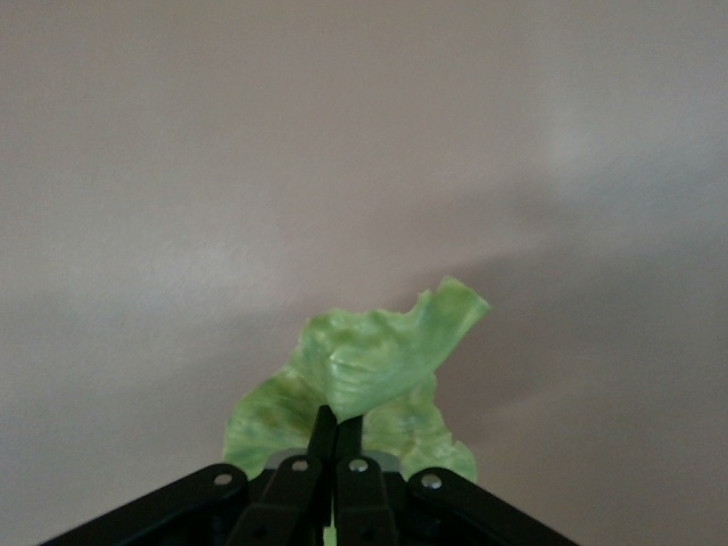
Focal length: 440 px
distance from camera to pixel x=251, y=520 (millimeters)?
around 92 mm
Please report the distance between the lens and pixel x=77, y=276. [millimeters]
around 314 mm
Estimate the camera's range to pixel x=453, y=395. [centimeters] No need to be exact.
around 31 cm
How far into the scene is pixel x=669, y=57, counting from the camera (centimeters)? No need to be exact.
around 30 cm
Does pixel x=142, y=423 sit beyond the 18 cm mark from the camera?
yep
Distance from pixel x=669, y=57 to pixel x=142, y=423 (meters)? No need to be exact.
around 0.45 m
